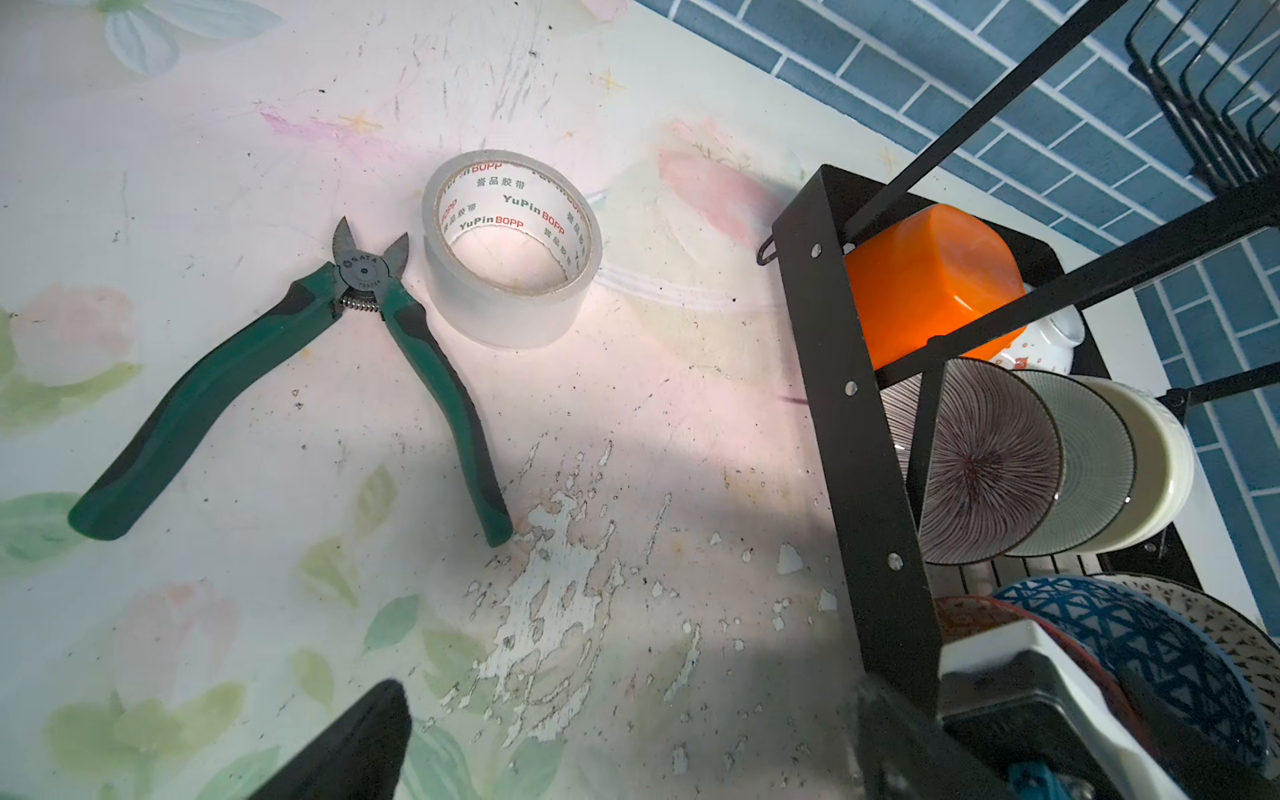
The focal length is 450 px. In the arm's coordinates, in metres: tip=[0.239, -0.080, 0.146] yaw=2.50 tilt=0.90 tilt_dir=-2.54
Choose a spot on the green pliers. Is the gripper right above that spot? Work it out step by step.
Green pliers: at (361, 274)
Spot straight below the gripper: (508, 656)
Gap right in the image ~ -0.091 m
Gap up in the image ~ 0.170 m
Image right, in the arm's axes = (cos(yaw), sin(yaw)) = (cos(2.50), sin(2.50)) = (-0.801, 0.598)
Image up, in the arm's axes = (-sin(yaw), cos(yaw)) = (-0.598, -0.801)
Move = gap right * image right + gap up * image up = -0.091 * (-0.801, 0.598) + 0.170 * (-0.598, -0.801) = (-0.029, -0.191) m
Goal = tip + move = (0.239, -0.080) + (-0.029, -0.191) = (0.210, -0.271) m
Length of the move = sqrt((-0.029)**2 + (-0.191)**2) = 0.193 m
Lined up (within 0.02 m)? 0.193 >= 0.02, so no
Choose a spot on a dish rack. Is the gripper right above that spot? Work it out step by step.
Dish rack: at (842, 387)
Spot straight below the gripper: (508, 656)
Gap right in the image ~ 0.181 m
Gap up in the image ~ 0.137 m
Image right, in the arm's axes = (cos(yaw), sin(yaw)) = (cos(2.50), sin(2.50)) = (-0.801, 0.598)
Image up, in the arm's axes = (-sin(yaw), cos(yaw)) = (-0.598, -0.801)
Move = gap right * image right + gap up * image up = 0.181 * (-0.801, 0.598) + 0.137 * (-0.598, -0.801) = (-0.227, -0.001) m
Goal = tip + move = (0.239, -0.080) + (-0.227, -0.001) = (0.012, -0.081) m
Length of the move = sqrt((-0.227)**2 + (-0.001)**2) = 0.227 m
Lined up (within 0.02 m)? 0.227 >= 0.02, so no
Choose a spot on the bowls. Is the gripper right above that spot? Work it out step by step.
Bowls: at (991, 457)
Spot straight below the gripper: (508, 656)
Gap right in the image ~ 0.275 m
Gap up in the image ~ 0.100 m
Image right, in the arm's axes = (cos(yaw), sin(yaw)) = (cos(2.50), sin(2.50)) = (-0.801, 0.598)
Image up, in the arm's axes = (-sin(yaw), cos(yaw)) = (-0.598, -0.801)
Move = gap right * image right + gap up * image up = 0.275 * (-0.801, 0.598) + 0.100 * (-0.598, -0.801) = (-0.280, 0.084) m
Goal = tip + move = (0.239, -0.080) + (-0.280, 0.084) = (-0.041, 0.004) m
Length of the move = sqrt((-0.280)**2 + 0.084**2) = 0.292 m
Lined up (within 0.02 m)? 0.292 >= 0.02, so no
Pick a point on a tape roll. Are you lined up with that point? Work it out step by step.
Tape roll: at (499, 315)
Spot straight below the gripper: (508, 656)
Gap right in the image ~ -0.024 m
Gap up in the image ~ 0.152 m
Image right, in the arm's axes = (cos(yaw), sin(yaw)) = (cos(2.50), sin(2.50)) = (-0.801, 0.598)
Image up, in the arm's axes = (-sin(yaw), cos(yaw)) = (-0.598, -0.801)
Move = gap right * image right + gap up * image up = -0.024 * (-0.801, 0.598) + 0.152 * (-0.598, -0.801) = (-0.072, -0.136) m
Goal = tip + move = (0.239, -0.080) + (-0.072, -0.136) = (0.167, -0.216) m
Length of the move = sqrt((-0.072)**2 + (-0.136)**2) = 0.154 m
Lined up (within 0.02 m)? 0.154 >= 0.02, so no
